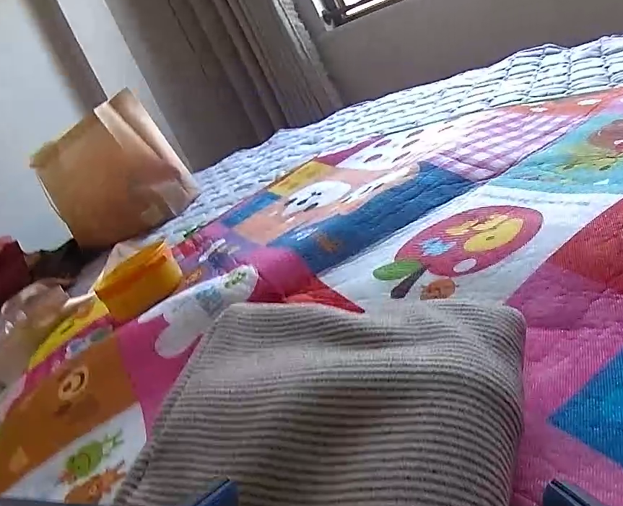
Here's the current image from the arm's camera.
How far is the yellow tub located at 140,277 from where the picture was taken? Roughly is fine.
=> 674 millimeters
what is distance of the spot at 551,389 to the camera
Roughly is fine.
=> 239 millimeters
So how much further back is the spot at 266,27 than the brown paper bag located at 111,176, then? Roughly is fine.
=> 979 millimeters
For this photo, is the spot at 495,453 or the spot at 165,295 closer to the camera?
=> the spot at 495,453
